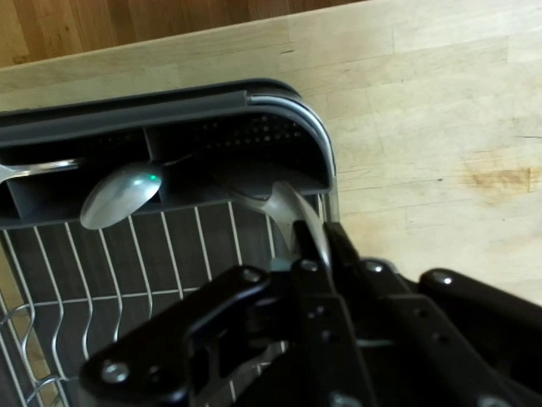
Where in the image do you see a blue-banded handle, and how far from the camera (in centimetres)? I can't tell, because I don't see any blue-banded handle.
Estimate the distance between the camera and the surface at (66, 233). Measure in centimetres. Depth: 36.8 centimetres.
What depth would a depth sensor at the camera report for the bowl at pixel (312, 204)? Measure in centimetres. This image doesn't seem to have a bowl in it.
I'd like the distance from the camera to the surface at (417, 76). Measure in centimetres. I'd say 36.8 centimetres.
